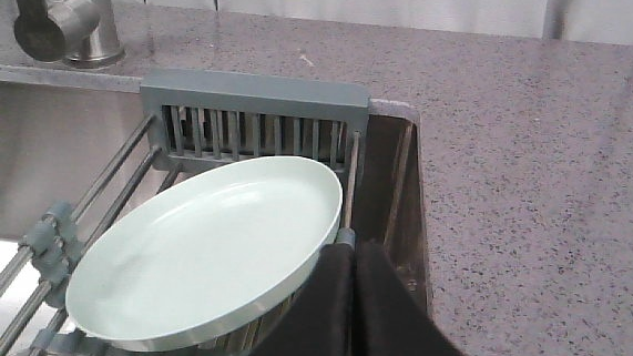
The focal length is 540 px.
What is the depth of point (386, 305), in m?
0.088
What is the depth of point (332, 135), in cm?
48.3
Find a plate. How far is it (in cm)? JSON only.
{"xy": [211, 253], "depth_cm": 37.9}
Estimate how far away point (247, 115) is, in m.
0.479
